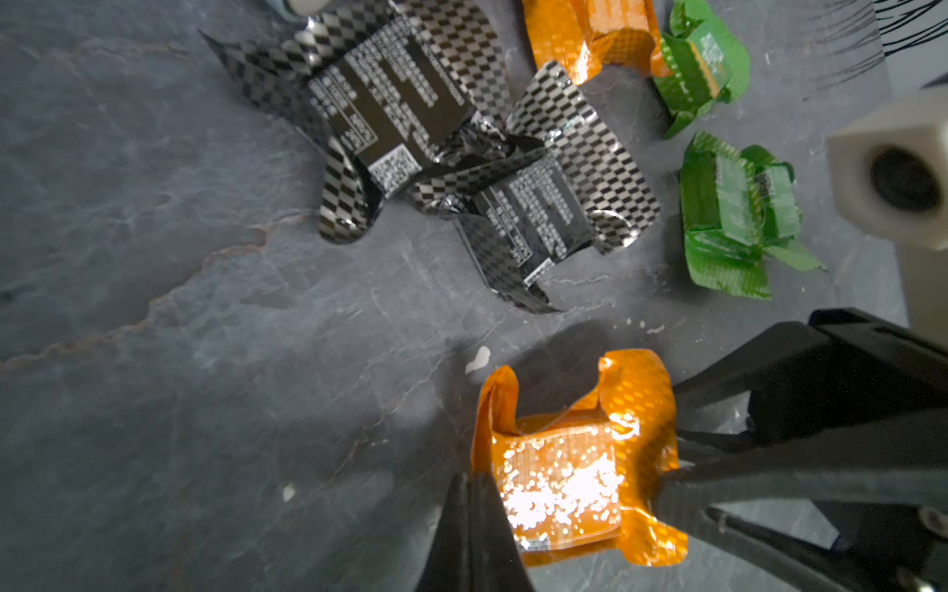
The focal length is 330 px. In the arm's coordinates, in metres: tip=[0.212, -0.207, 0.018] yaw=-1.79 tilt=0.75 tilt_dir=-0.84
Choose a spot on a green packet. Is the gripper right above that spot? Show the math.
Green packet: at (738, 204)
Spot straight below the gripper: (450, 470)
Gap right in the image: about 0.155 m
Gap up in the image: about 0.105 m
Image right, in the arm's axes = (cos(yaw), sin(yaw)) = (cos(-1.79), sin(-1.79)) = (-0.217, -0.976)
Image up, in the arm's axes = (-sin(yaw), cos(yaw)) = (0.976, -0.217)
Move = gap right * image right + gap up * image up = 0.155 * (-0.217, -0.976) + 0.105 * (0.976, -0.217) = (0.069, -0.174) m
Goal = tip + move = (0.212, -0.207) + (0.069, -0.174) = (0.281, -0.381) m
Length of the move = sqrt(0.069^2 + (-0.174)^2) = 0.187 m
Lined up (within 0.02 m)? 0.187 >= 0.02, so no
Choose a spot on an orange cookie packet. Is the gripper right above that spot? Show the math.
Orange cookie packet: at (587, 33)
Spot straight below the gripper: (450, 470)
Gap right in the image: about 0.055 m
Gap up in the image: about 0.159 m
Image right, in the arm's axes = (cos(yaw), sin(yaw)) = (cos(-1.79), sin(-1.79)) = (-0.217, -0.976)
Image up, in the arm's axes = (-sin(yaw), cos(yaw)) = (0.976, -0.217)
Move = gap right * image right + gap up * image up = 0.055 * (-0.217, -0.976) + 0.159 * (0.976, -0.217) = (0.143, -0.088) m
Goal = tip + move = (0.212, -0.207) + (0.143, -0.088) = (0.355, -0.295) m
Length of the move = sqrt(0.143^2 + (-0.088)^2) = 0.168 m
Lined up (within 0.02 m)? 0.168 >= 0.02, so no
